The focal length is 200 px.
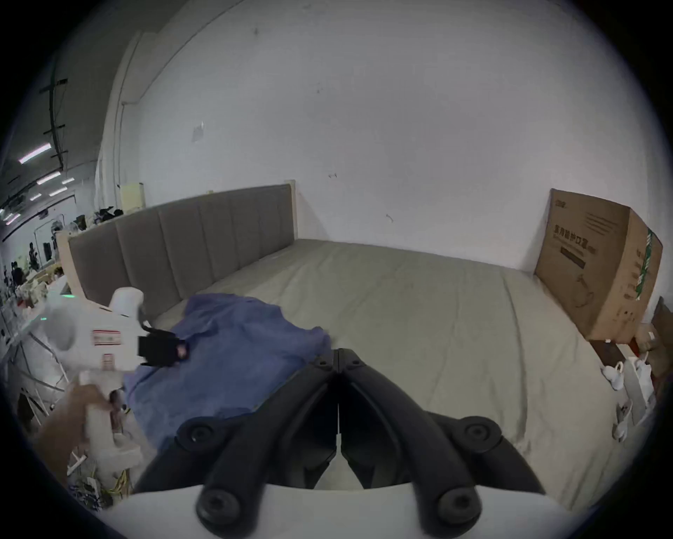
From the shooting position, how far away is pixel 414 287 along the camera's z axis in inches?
26.44

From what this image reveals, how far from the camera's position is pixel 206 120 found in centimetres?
120.8

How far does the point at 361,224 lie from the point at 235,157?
110.2 centimetres

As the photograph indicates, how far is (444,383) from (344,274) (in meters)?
0.530

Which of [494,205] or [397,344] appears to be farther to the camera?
[494,205]

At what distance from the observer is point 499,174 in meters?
0.697

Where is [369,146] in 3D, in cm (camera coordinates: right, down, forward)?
(17.7, -64.7, 91.2)

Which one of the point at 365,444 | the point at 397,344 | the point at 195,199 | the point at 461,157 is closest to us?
the point at 365,444

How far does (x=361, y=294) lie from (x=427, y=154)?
776 mm

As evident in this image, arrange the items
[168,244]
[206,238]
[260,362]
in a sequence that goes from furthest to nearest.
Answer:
[206,238] > [168,244] > [260,362]

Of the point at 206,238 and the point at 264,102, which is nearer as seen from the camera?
the point at 206,238

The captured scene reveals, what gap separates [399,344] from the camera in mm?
432

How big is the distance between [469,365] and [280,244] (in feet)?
3.418

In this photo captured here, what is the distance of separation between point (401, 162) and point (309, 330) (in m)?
0.898

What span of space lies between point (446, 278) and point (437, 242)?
1.055 ft

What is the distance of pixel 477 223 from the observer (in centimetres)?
84.5

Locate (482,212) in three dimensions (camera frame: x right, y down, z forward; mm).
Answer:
(745, -291, 813)

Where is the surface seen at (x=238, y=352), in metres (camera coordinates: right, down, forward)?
(-0.229, 0.191, 0.403)

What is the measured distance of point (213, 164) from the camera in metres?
1.356

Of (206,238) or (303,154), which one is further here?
(303,154)

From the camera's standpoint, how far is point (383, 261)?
2.901 ft

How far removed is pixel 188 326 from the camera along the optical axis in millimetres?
449

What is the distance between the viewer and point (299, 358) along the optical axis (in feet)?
1.308
